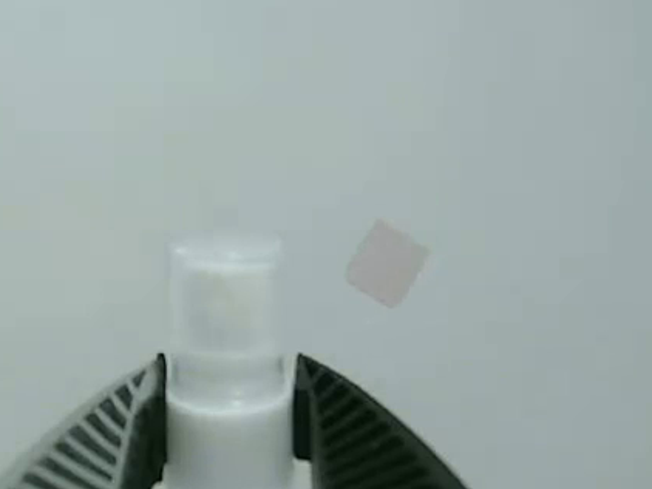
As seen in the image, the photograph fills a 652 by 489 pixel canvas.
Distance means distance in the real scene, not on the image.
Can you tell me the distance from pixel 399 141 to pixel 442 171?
46 mm

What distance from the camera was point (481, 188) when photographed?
60.3cm

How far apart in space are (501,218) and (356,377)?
0.603 feet

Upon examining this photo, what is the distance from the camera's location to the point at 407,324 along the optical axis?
59.6 centimetres

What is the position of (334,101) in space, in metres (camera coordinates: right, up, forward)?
(0.006, 0.113, 0.555)

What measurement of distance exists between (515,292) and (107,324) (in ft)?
1.14

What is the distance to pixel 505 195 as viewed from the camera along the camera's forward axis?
2.006 feet

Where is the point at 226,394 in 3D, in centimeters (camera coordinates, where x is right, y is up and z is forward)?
(-1.7, -2.6, 12.0)

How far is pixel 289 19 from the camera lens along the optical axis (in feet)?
1.76

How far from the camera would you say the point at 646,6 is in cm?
63.6

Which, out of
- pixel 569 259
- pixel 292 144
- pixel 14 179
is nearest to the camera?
pixel 14 179

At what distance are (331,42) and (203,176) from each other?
0.14 m

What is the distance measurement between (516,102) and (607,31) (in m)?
0.10

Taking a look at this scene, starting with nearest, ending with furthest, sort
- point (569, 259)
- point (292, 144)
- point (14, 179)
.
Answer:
point (14, 179) → point (292, 144) → point (569, 259)

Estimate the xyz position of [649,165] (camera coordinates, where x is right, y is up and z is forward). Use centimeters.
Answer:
(28.6, 7.0, 65.4)

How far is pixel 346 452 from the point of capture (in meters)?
0.10

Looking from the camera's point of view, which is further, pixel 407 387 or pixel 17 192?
pixel 407 387

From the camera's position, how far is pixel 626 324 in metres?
0.66

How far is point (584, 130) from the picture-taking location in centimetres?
63.0

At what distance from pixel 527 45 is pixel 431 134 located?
0.11 metres

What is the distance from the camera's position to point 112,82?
1.634ft

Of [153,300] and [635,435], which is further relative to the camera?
[635,435]

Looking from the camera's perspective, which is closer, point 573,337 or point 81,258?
point 81,258
